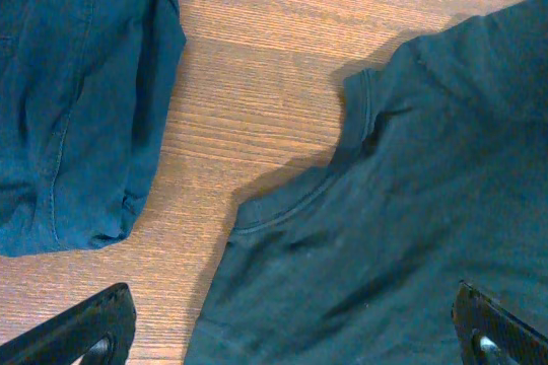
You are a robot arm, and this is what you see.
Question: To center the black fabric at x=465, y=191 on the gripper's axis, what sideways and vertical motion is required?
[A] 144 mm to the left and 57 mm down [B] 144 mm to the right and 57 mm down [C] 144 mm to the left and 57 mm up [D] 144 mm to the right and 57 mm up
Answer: B

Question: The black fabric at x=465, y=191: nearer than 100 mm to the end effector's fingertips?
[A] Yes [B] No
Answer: B

